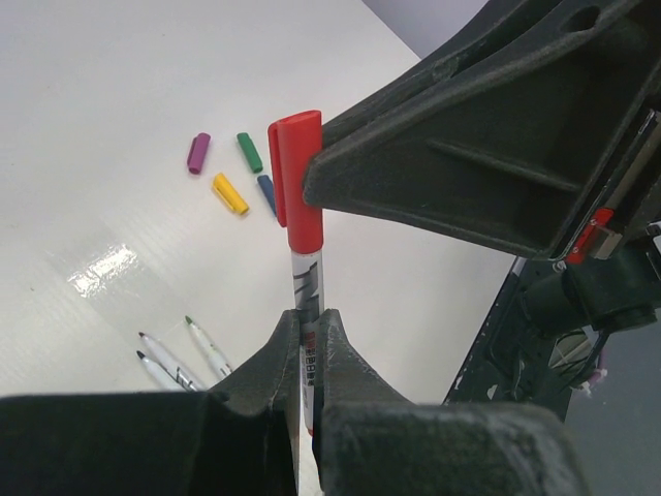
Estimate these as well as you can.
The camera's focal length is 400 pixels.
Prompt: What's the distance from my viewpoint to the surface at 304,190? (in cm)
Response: 10.9 cm

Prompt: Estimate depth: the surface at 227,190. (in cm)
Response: 35.8 cm

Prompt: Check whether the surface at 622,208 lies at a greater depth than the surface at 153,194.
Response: No

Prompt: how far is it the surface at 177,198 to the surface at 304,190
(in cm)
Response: 26.7 cm

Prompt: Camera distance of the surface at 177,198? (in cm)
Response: 34.2 cm

